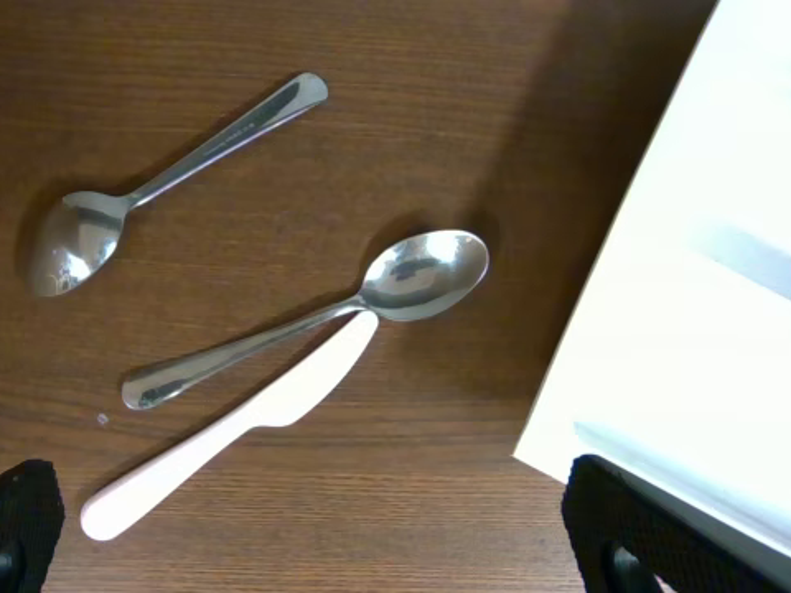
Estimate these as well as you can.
**In the image, to move the spoon at pixel 430,269 to the pale plastic knife at pixel 122,503, is the direction down or up?**
Down.

**Which side of the image would the pale plastic knife at pixel 122,503 move toward on its way to the spoon at pixel 430,269, the left or the right?**
Right.

**Would moving the gripper ahead by 9 centimetres leave its fingertips short of the spoon at pixel 430,269? (yes/no)**
Yes.

**If the gripper were moved 30 centimetres forward, would its fingertips pass beyond the pale plastic knife at pixel 122,503? (yes/no)**
Yes.

